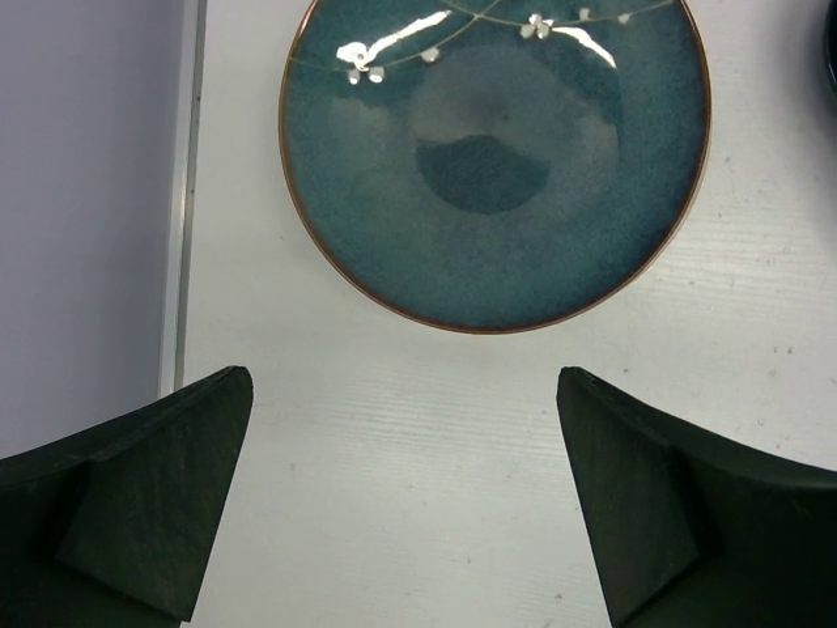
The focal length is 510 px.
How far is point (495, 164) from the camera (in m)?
0.274
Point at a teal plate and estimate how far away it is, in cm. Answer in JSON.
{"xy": [492, 160], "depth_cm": 27.5}
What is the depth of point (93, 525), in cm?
8.0
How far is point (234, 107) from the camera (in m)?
0.320
